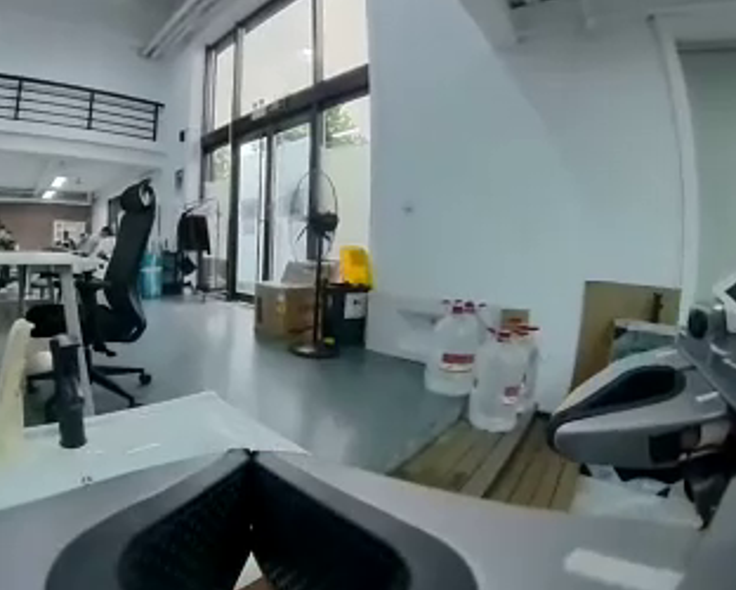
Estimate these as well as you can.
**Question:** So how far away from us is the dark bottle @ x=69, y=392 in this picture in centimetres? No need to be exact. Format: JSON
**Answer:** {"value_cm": 37}

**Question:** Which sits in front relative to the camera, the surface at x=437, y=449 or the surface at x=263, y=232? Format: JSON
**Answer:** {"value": "surface at x=437, y=449"}

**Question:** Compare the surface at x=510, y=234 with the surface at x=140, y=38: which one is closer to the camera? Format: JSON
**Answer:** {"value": "surface at x=510, y=234"}

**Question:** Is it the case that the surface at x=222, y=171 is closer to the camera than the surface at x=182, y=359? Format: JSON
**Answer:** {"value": false}

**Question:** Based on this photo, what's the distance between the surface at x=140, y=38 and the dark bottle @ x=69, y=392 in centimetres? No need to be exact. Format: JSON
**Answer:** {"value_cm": 702}

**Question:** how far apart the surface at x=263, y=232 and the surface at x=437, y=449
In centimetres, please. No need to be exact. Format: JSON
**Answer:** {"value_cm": 344}

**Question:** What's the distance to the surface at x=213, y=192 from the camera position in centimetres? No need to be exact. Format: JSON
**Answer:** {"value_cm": 483}

